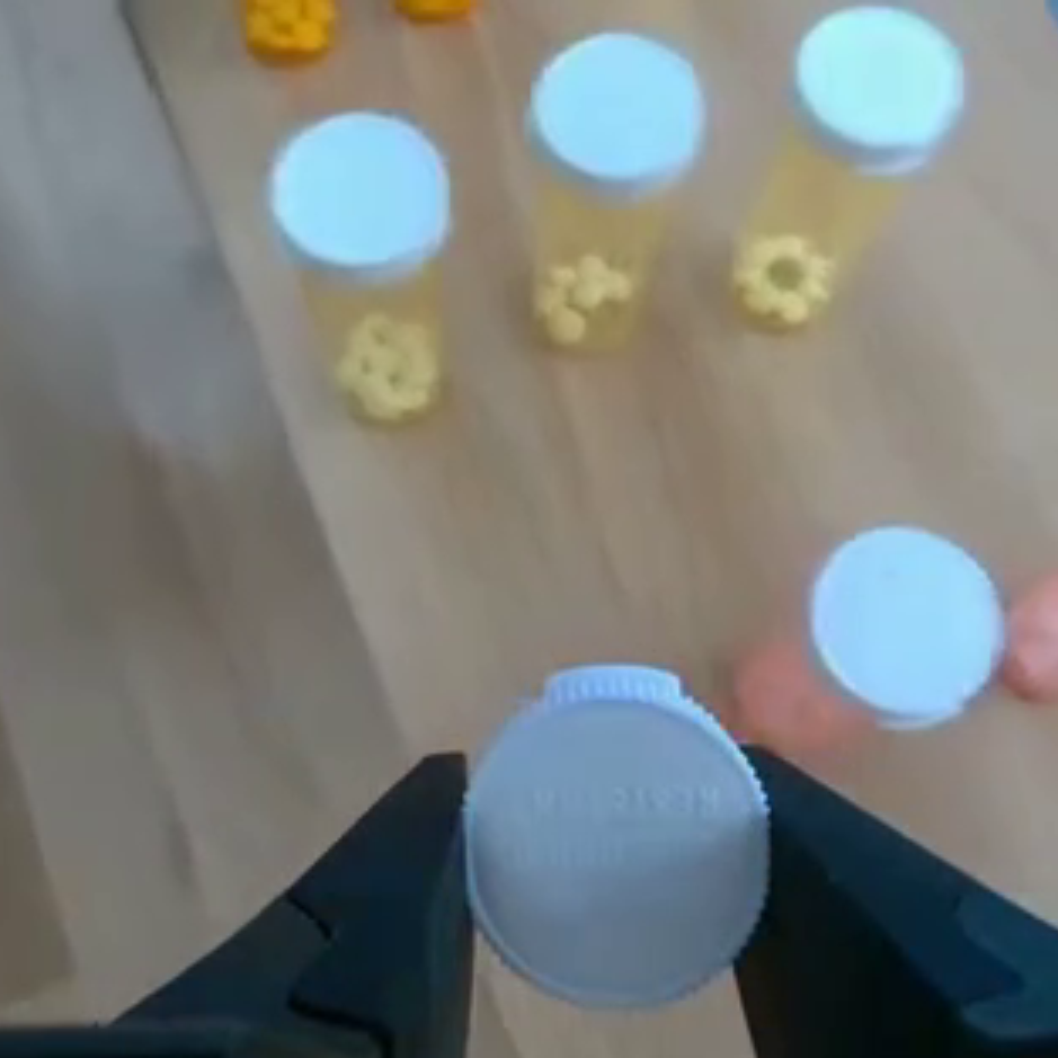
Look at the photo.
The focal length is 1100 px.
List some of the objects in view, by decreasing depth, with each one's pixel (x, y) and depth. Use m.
yellow pill bottle: [877, 92], 0.170 m
yellow pill bottle: [616, 123], 0.167 m
yellow pill bottle: [359, 201], 0.163 m
pink pill bottle: [900, 627], 0.147 m

